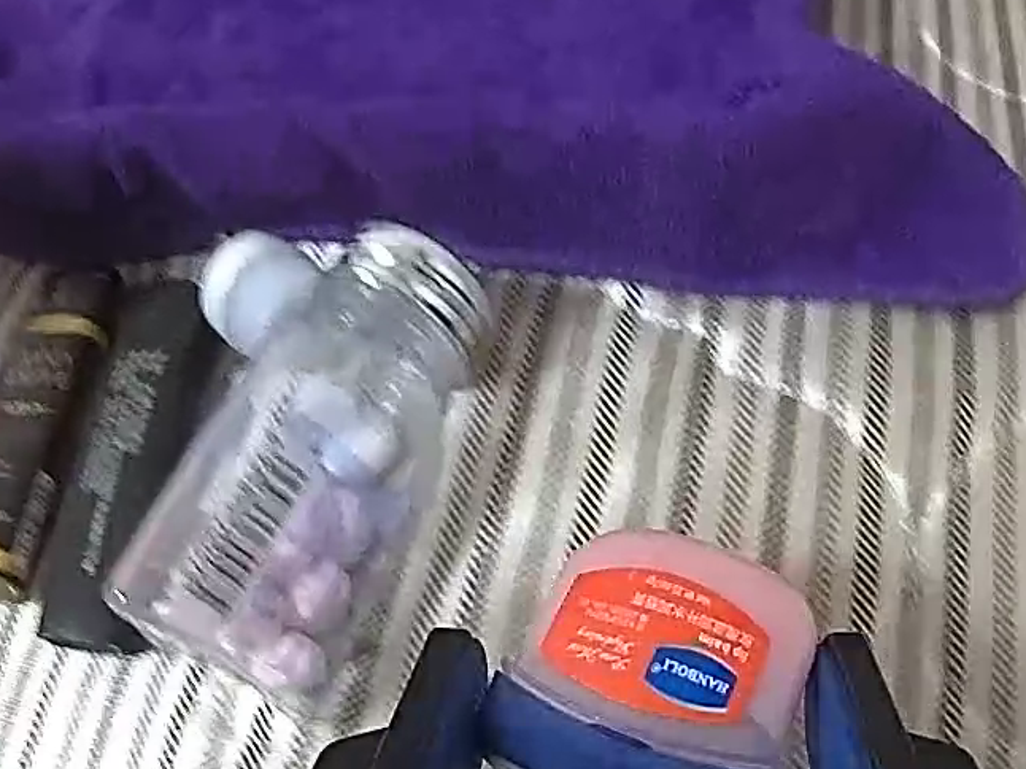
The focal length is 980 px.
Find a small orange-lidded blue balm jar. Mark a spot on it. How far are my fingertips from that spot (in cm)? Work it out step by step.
Where the fingertips would meet: at (656, 679), depth ≈ 12.9 cm
Small orange-lidded blue balm jar: at (648, 701), depth ≈ 10.2 cm
Forward = object depth − fingertip depth = 10.2 − 12.9 = -2.7 cm
Right of the fingertips ≈ -0.1 cm
Down from the fingertips ≈ -0.5 cm
Total distance = √(forward² + right² + down²) = √((-2.7)² + (-0.1)² + (-0.5)²) = 2.7 cm
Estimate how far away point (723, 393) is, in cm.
17.4
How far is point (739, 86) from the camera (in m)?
0.163
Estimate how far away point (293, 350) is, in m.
0.147
